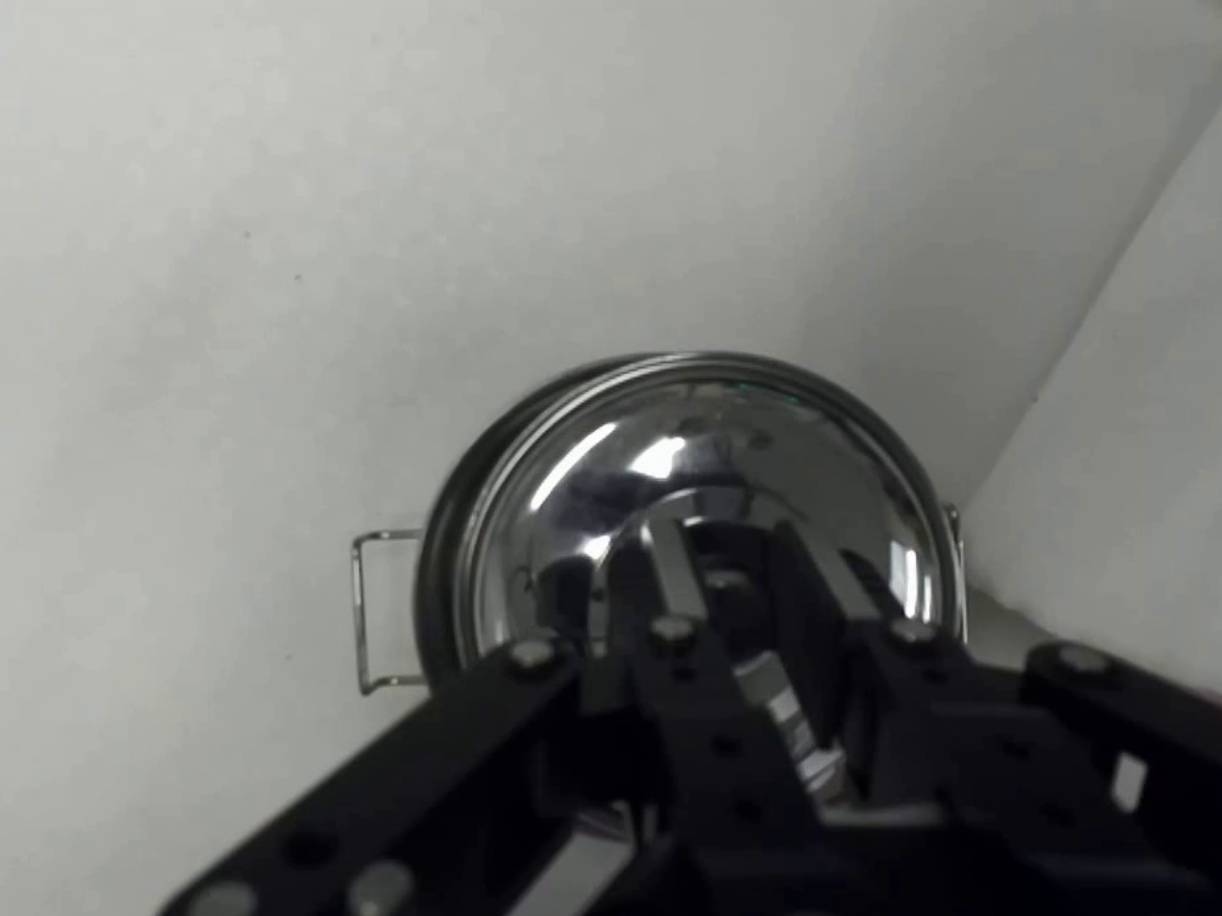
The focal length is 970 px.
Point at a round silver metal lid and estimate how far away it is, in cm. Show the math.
Pixel: (700, 439)
Opposite edges: (470, 515), (932, 488)
Size in pixels = sqrt((932 - 470)^2 + (515 - 488)^2) = 463 px
Actual size: about 9.5 cm
Depth = focal length * actual size / size in pixels = 970 * 9.5 / 463 = 19.9 cm
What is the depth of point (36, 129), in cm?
22.6
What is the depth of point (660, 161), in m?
0.233
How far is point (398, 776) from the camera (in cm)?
9.9
